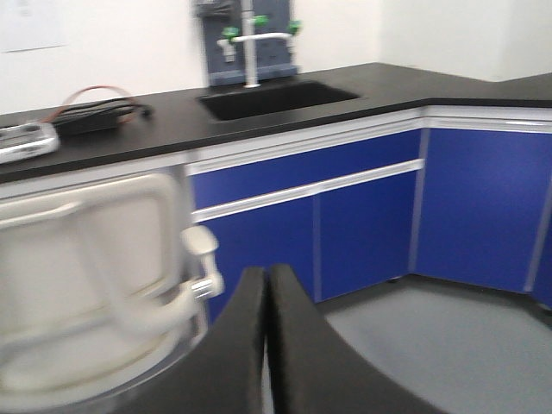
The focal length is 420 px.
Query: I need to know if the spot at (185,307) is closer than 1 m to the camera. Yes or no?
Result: yes
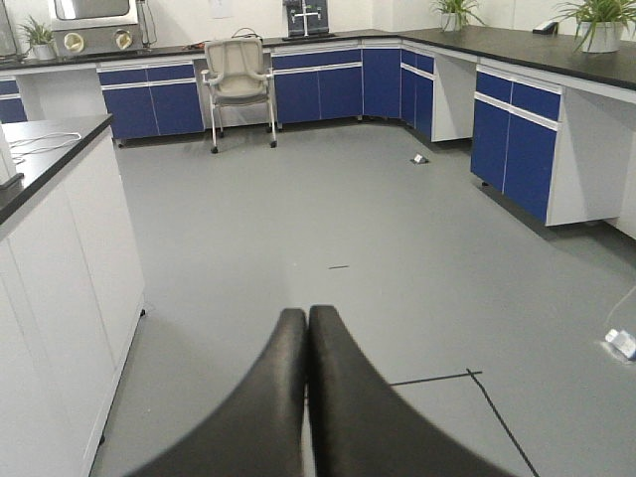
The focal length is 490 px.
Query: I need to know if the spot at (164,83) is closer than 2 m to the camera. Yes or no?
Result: no
